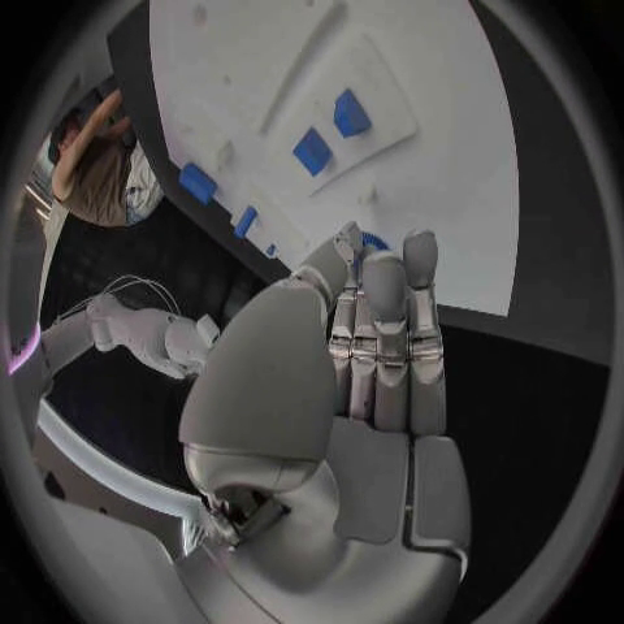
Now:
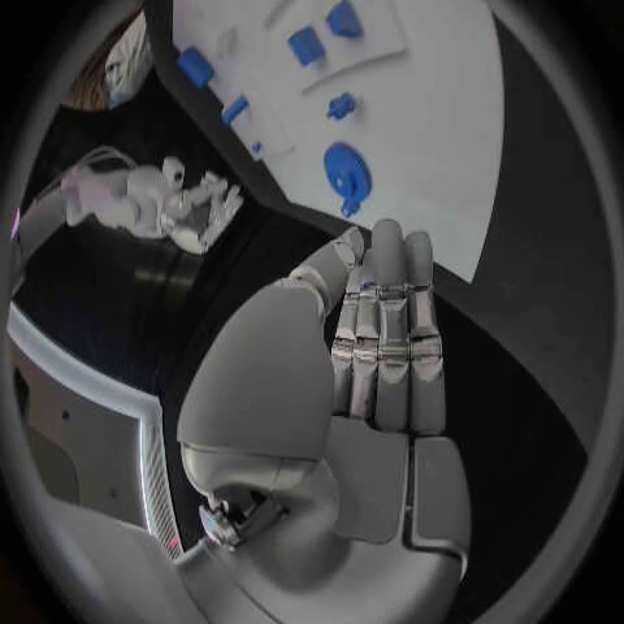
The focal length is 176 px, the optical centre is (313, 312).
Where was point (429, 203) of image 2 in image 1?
[455, 263]
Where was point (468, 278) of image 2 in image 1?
[504, 313]
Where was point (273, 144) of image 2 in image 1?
[287, 244]
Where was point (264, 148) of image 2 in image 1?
[278, 248]
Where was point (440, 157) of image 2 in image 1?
[459, 221]
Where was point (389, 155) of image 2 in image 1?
[409, 233]
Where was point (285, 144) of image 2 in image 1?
[299, 243]
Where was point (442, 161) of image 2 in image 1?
[462, 224]
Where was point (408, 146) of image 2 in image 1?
[427, 220]
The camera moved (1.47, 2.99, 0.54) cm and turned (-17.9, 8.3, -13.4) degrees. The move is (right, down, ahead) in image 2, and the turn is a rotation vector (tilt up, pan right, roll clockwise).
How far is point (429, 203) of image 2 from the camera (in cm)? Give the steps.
In image 1: (455, 263)
Lens distortion: too large to triangulate
Depth ≈ 12.2 cm
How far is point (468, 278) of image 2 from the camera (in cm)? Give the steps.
In image 1: (504, 313)
Lens distortion: too large to triangulate
Depth ≈ 13.5 cm
